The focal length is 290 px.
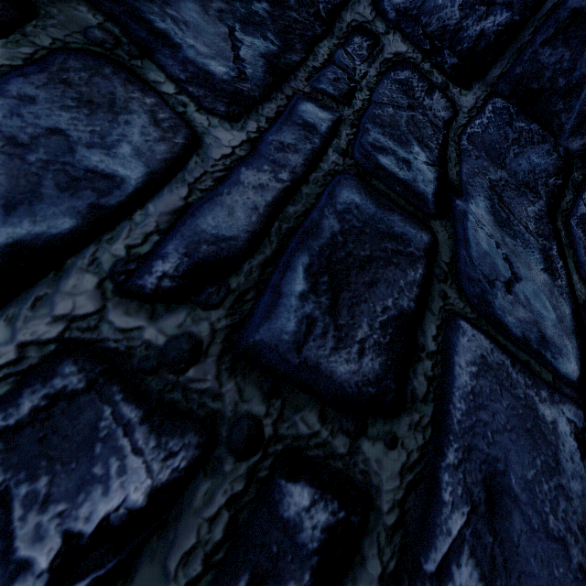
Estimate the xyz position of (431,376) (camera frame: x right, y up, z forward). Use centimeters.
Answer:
(31, -19, 65)

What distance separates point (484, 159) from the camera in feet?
4.10

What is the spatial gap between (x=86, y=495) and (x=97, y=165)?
20.9 inches

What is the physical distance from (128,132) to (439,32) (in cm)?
140

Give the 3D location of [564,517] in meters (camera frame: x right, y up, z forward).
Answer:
(0.59, -0.49, 0.64)

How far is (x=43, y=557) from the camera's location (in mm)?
327

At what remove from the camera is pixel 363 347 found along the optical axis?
613 mm

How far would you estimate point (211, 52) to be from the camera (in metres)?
0.81

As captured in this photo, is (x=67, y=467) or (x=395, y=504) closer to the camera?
(x=67, y=467)

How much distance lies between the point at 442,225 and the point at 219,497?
91 cm

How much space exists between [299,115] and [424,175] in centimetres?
47

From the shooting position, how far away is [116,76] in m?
0.64

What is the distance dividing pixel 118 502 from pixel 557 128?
201 centimetres

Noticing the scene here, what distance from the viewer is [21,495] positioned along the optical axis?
1.11ft

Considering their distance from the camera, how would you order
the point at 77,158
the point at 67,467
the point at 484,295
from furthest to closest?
the point at 484,295 > the point at 77,158 > the point at 67,467

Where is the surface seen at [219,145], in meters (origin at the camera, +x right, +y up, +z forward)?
(-0.17, 0.34, 0.68)

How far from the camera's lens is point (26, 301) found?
42cm

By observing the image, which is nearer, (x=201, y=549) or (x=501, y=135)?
(x=201, y=549)

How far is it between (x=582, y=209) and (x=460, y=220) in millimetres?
913

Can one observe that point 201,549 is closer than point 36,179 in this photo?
Yes

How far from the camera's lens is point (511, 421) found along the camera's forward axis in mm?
694

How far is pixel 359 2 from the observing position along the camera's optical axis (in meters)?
1.19

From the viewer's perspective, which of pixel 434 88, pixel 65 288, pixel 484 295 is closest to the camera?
pixel 65 288
